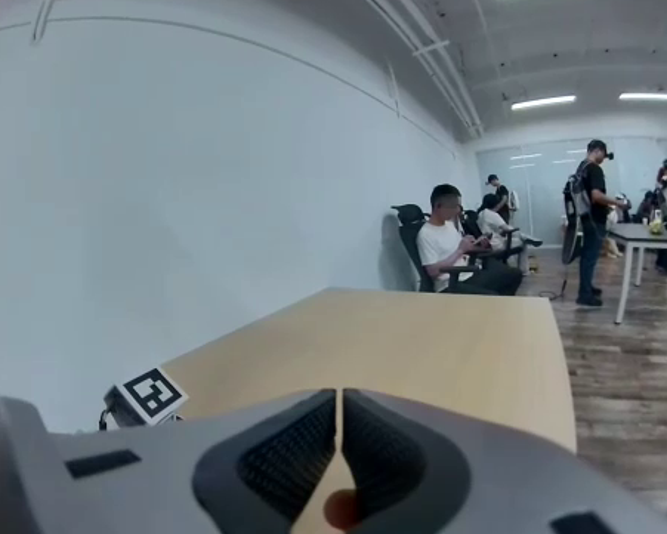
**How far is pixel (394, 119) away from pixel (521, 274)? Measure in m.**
about 1.772 m

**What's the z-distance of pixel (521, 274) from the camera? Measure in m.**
about 1.326 m

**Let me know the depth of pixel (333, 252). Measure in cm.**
about 127.9 cm

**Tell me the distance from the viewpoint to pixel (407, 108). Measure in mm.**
about 2164 mm

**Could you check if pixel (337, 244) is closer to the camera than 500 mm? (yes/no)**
no

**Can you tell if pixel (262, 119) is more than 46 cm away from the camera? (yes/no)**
yes

